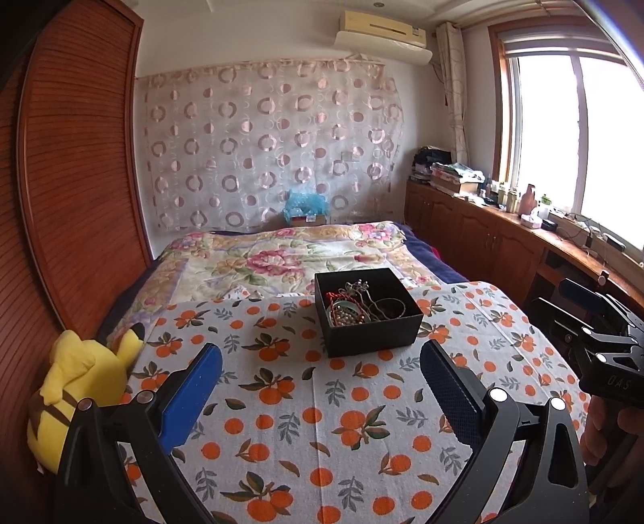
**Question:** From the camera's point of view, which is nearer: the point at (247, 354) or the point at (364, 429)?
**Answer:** point at (364, 429)

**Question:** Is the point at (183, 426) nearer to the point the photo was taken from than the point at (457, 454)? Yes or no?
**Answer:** yes

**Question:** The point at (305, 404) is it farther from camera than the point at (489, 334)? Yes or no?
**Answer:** no

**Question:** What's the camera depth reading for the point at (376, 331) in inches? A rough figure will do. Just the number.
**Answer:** 12

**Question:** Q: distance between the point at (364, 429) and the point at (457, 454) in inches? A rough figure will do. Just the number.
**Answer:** 4

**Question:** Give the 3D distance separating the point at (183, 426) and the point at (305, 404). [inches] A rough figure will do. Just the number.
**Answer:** 8

